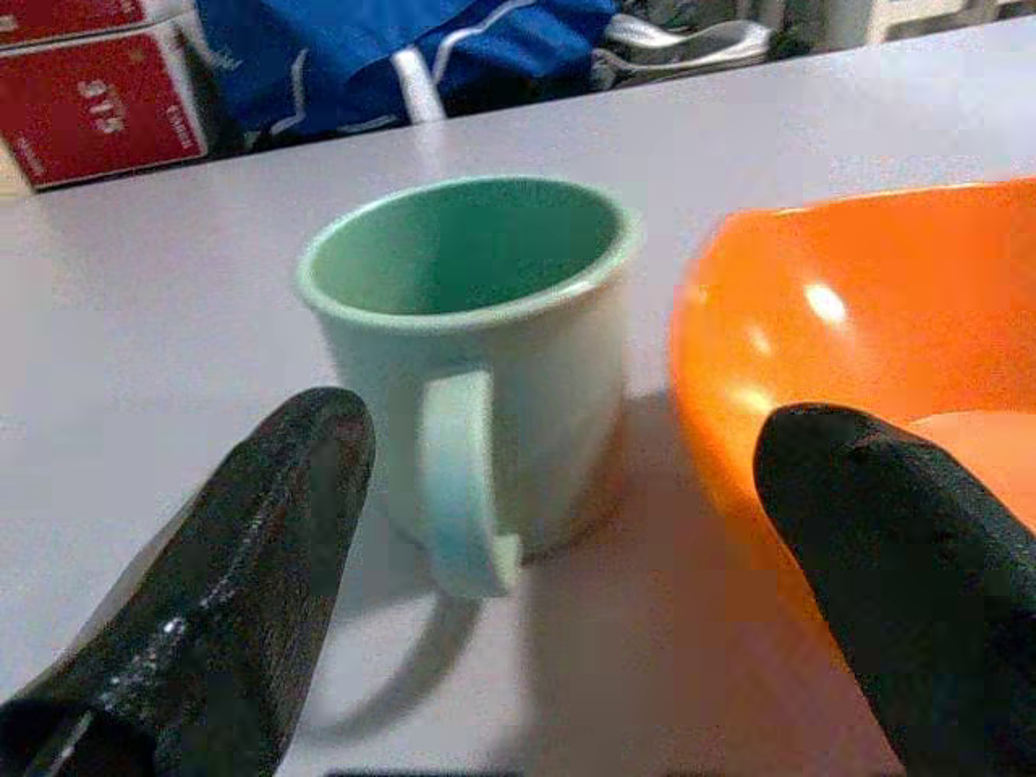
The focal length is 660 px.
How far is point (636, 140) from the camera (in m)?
0.460
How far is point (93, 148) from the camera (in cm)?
56.3
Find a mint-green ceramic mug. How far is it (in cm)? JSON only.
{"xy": [470, 366], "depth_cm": 14.1}
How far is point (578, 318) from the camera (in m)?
0.147
